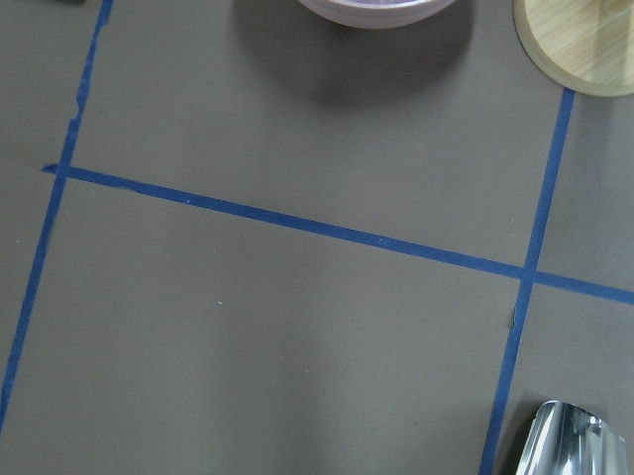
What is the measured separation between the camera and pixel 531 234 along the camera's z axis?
1.227 feet

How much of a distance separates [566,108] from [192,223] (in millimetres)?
324

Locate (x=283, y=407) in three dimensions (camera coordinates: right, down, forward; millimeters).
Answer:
(-28, 141, 377)

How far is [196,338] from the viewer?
382mm

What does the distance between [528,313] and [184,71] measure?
1.148 ft

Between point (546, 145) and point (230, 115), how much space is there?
26.4cm

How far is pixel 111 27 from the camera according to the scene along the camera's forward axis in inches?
15.55

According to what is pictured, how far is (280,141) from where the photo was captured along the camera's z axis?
0.385m

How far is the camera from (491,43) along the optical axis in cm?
38.1

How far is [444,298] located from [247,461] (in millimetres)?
210

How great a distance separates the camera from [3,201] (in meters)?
0.393

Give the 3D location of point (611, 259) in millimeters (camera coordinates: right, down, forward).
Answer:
(238, 19, 371)

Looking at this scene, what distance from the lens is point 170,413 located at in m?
0.380

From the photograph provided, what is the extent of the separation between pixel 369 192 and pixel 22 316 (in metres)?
0.313

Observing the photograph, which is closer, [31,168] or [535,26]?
[535,26]

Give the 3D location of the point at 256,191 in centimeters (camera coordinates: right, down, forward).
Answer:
(-5.2, -3.7, 38.4)

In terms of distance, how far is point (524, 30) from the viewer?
373 millimetres

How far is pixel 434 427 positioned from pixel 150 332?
0.809 ft

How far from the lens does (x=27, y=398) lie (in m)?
0.385
